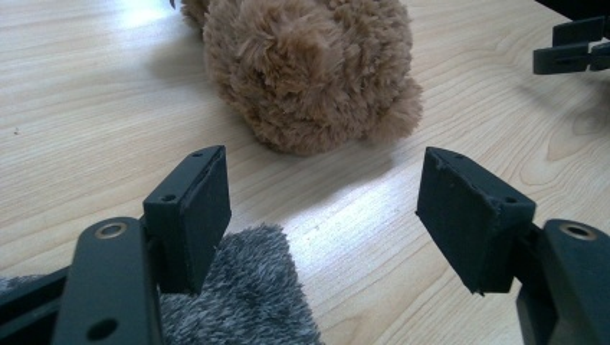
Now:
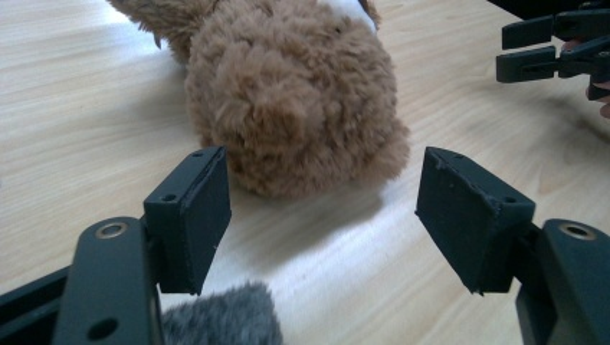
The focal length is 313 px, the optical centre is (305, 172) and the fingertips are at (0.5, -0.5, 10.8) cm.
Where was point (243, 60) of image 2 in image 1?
out of view
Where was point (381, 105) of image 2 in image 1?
[399, 53]
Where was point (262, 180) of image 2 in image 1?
[279, 126]
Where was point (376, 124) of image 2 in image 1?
[393, 72]
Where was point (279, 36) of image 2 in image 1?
out of view
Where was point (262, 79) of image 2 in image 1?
[286, 14]
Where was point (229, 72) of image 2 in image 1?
[253, 4]
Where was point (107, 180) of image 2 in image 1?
[122, 131]
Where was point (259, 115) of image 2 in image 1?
[283, 46]
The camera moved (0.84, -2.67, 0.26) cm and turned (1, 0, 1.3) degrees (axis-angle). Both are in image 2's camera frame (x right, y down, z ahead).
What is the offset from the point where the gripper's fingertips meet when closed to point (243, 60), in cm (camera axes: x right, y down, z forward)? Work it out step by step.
Same point in image 1: out of view, so can't triangulate
Depth by eye ≈ 14.1 cm
Right of the camera = (x − centre x) × depth ÷ focal length = (243 − 305) × 14.1 ÷ 313 = -2.8 cm
Down from the camera = (y − centre y) × depth ÷ focal length = (60 − 172) × 14.1 ÷ 313 = -5.0 cm
Offset = (right, down, depth) − fingertips = (-2.8, -5.0, 14.1) − (0.5, -0.5, 10.8) = (-3.3, -4.5, 3.3) cm
Between the fingers? no
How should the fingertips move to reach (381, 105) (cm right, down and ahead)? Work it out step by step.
Same point in image 1: (399, 53)
Lens distortion: small
Without the rotation = (399, 53) rotated by (-1, 0, -1.3) degrees = (396, 57)
Disparity in y = 57 − 105 = -48 px
Pixels from centre = 57 − 172 = -115 px
Depth = (focal length × move down − pixels from centre × move ahead) ÷ disparity = (313 × (-2.67) − (-115) × 0.26) ÷ (-48) = (-835.71 − (-29.9)) ÷ (-48) = -805.81 ÷ (-48) = 16.8 cm
Right of the camera = (x − centre x) × depth ÷ focal length = (381 − 305) × 16.8 ÷ 313 = 4.1 cm
Down from the camera = (y − centre y) × depth ÷ focal length = (105 − 172) × 16.8 ÷ 313 = -3.6 cm
Offset = (right, down, depth) − fingertips = (4.1, -3.6, 16.8) − (0.5, -0.5, 10.8) = (3.6, -3.1, 6.0) cm
Between the fingers? no
